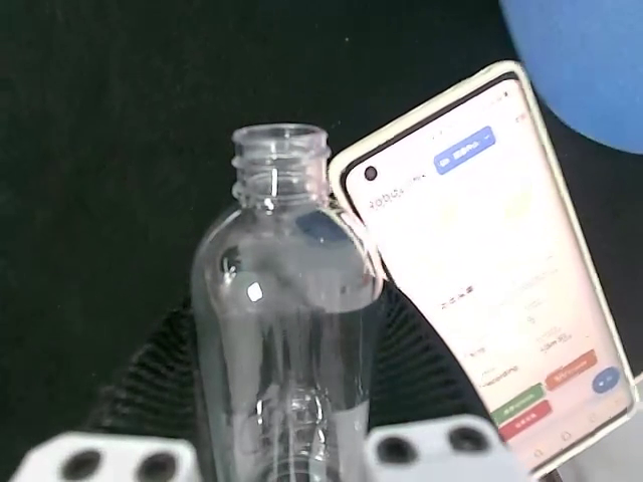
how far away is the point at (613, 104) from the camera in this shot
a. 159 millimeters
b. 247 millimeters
a
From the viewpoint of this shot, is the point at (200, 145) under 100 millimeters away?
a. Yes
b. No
b
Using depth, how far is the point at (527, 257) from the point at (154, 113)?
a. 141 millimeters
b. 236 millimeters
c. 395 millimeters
a
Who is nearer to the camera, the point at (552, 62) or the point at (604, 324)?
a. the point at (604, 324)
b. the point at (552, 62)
b
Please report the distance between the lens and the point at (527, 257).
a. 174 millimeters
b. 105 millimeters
a
